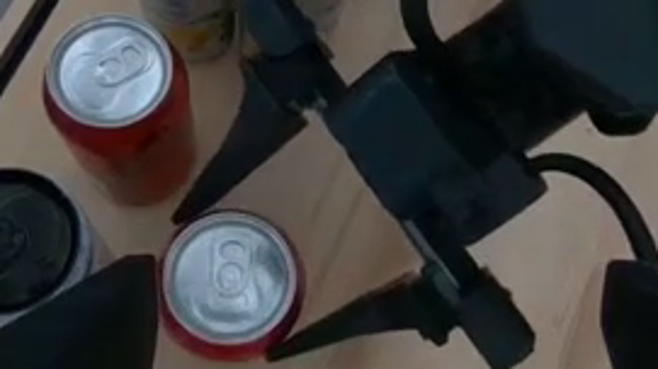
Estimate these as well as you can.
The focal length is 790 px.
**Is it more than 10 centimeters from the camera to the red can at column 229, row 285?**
yes

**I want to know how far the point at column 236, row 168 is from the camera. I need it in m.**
0.340 meters

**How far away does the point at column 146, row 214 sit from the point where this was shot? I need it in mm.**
452 millimeters

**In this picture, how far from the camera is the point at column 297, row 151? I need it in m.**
0.476 meters

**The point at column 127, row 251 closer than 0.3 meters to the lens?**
no

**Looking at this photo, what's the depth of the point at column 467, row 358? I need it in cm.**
49.5 centimeters

